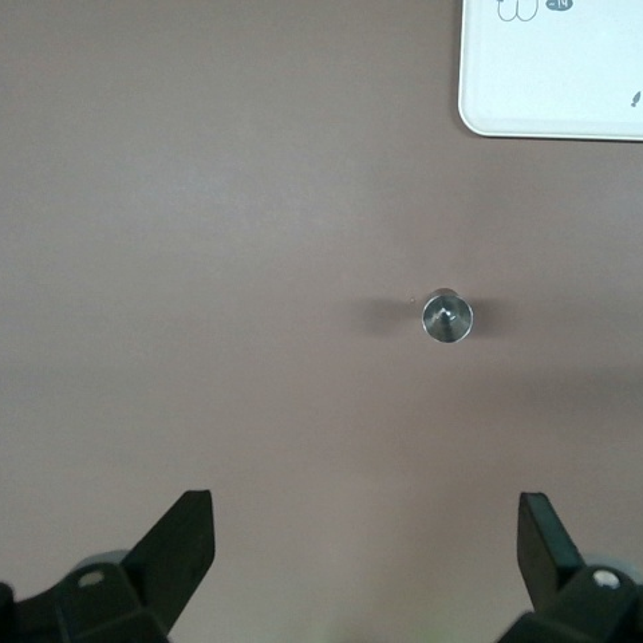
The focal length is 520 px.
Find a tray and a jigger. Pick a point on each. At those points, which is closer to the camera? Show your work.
Tray: at (604, 101), depth ≈ 56.4 cm
Jigger: at (446, 318), depth ≈ 50.3 cm
Depths: 50.3 < 56.4
Answer: jigger
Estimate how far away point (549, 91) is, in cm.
56.5
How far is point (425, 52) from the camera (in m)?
0.564
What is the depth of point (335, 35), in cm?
56.4
